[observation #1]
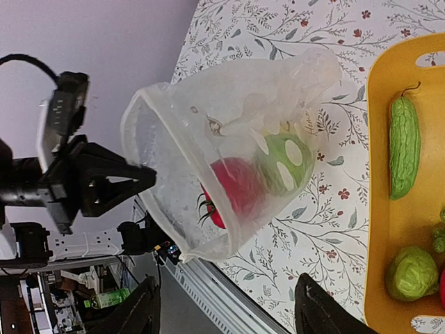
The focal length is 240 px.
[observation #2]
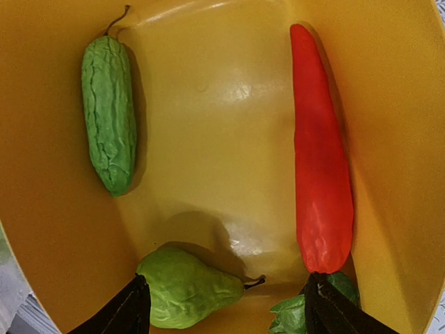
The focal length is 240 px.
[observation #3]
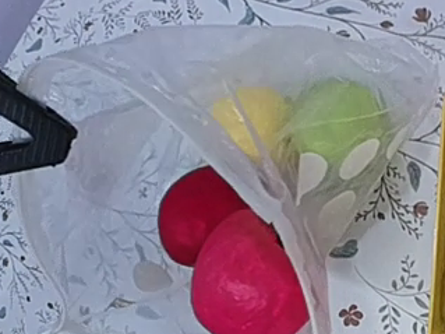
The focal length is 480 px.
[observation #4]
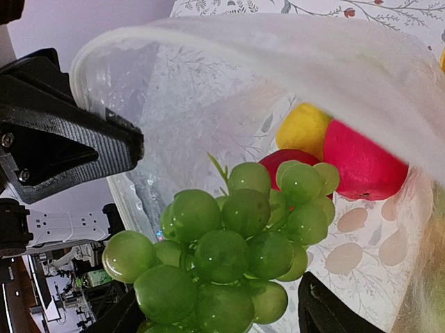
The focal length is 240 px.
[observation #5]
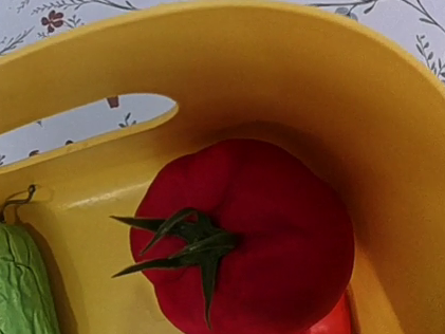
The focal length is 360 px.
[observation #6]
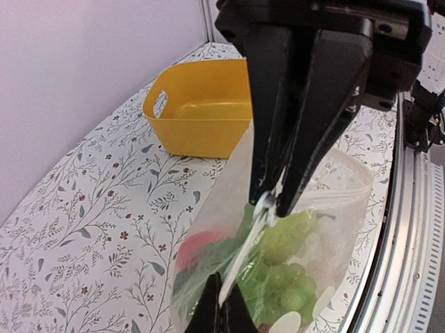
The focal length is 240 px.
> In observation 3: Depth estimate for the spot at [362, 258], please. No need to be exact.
0.34 m
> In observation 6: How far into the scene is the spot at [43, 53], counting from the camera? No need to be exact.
0.40 m
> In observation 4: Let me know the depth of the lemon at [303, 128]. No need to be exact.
0.22 m
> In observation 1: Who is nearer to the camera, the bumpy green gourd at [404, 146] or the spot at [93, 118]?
the bumpy green gourd at [404, 146]
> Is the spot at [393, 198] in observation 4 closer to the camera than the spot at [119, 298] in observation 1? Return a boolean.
true
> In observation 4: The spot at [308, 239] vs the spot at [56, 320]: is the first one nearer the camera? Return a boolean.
true
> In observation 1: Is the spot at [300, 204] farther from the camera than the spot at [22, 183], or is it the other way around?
the spot at [300, 204]
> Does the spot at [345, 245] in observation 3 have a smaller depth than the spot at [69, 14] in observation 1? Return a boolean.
true
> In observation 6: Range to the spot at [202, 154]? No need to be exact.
0.46 m
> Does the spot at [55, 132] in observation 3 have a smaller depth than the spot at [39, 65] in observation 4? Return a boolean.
false
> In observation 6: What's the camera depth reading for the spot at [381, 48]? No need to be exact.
0.08 m
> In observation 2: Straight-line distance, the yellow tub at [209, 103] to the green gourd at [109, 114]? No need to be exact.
0.07 m
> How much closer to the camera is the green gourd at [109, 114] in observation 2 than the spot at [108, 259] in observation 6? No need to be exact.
0.21 m
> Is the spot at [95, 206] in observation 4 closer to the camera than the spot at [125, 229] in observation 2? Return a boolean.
false
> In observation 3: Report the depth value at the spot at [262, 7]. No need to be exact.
0.45 m
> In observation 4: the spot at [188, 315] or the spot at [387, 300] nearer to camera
the spot at [188, 315]
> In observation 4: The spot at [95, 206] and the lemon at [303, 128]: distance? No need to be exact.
0.74 m
